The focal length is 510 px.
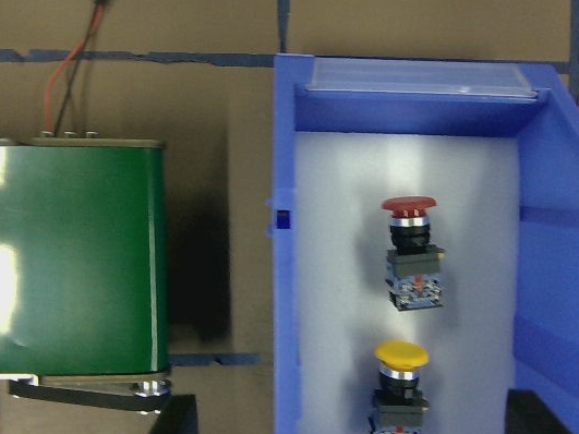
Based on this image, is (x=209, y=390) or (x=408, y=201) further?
(x=209, y=390)

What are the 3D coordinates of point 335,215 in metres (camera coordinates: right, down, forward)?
(0.034, -0.001, 0.379)

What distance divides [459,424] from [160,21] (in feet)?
1.283

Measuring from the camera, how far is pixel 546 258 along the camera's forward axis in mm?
348

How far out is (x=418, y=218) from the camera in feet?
1.148

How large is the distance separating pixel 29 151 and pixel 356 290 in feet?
0.801

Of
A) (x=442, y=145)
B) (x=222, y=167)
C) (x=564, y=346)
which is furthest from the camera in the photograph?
(x=222, y=167)

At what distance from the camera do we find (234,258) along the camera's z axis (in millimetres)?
410

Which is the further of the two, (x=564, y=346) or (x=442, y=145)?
(x=442, y=145)

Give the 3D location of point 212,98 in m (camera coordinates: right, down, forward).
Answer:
(-0.061, -0.093, 0.403)

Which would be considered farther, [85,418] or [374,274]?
[85,418]

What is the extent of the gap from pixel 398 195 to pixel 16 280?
270 millimetres

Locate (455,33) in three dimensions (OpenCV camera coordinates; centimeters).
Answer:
(13.3, -14.8, 40.3)

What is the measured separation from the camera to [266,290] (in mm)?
412

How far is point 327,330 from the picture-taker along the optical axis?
385 millimetres

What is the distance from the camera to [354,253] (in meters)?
0.382

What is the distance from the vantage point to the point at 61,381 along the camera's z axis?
34.1cm

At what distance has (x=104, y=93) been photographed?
402mm

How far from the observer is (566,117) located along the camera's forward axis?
1.062ft

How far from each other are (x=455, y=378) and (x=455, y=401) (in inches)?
0.72

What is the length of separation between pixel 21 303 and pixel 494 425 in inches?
14.08

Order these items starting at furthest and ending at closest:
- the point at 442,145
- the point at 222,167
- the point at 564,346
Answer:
the point at 222,167, the point at 442,145, the point at 564,346

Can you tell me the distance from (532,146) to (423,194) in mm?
84
